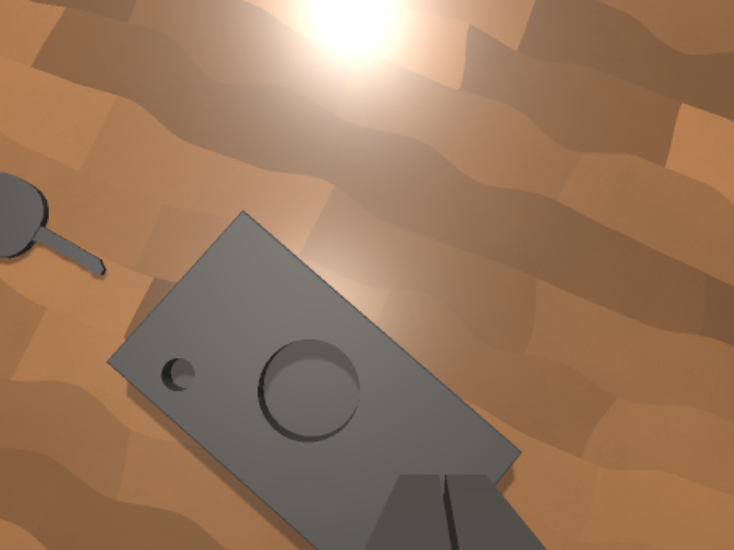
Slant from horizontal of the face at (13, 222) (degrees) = 0
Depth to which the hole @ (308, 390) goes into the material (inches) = 0.3
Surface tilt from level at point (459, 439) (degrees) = 0
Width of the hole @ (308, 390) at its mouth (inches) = 1.2
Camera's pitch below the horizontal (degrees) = 85
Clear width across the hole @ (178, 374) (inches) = 0.4
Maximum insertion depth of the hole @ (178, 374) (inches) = 0.3
